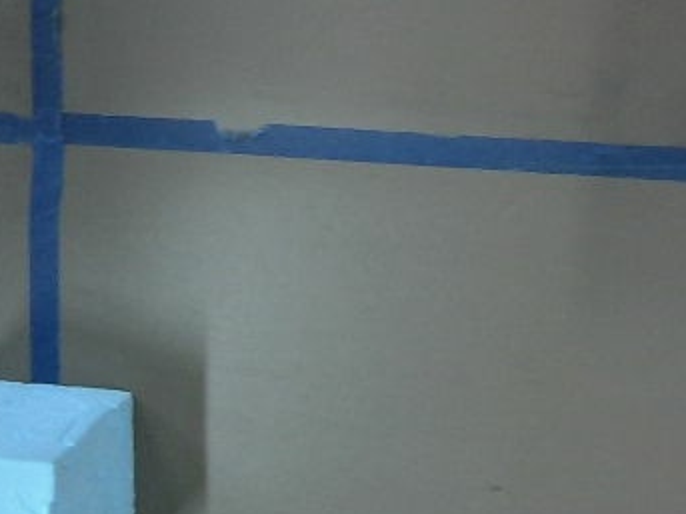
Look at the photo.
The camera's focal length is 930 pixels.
> What's the length of the vector from the surface at (569, 227) to the surface at (377, 173)? Tell me briefly.
Roughly 61 millimeters.
> The surface at (155, 261): more than 600 millimeters from the lens or not?
No.
> Say the depth of the surface at (189, 1). Tell me briefly.
Roughly 285 millimeters from the viewpoint.
> What is the depth value of the surface at (377, 173)? Answer in a sentence.
I'd estimate 287 millimeters.
